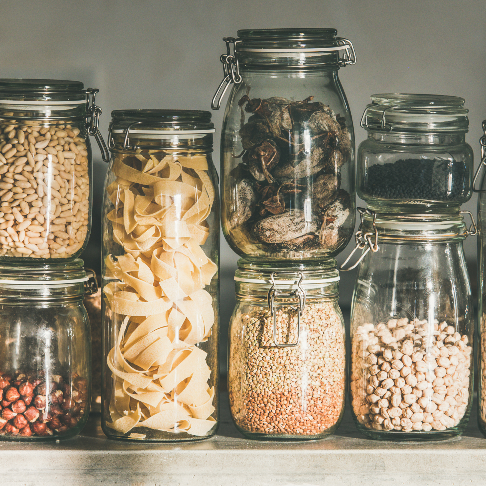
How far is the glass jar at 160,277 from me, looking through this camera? 837 mm.
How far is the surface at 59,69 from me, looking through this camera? 1003 mm.
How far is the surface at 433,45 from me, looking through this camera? 1015 mm.
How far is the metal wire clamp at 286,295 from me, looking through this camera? 850 mm.
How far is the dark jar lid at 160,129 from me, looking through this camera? 844 mm.
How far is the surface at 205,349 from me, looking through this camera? 870 mm.
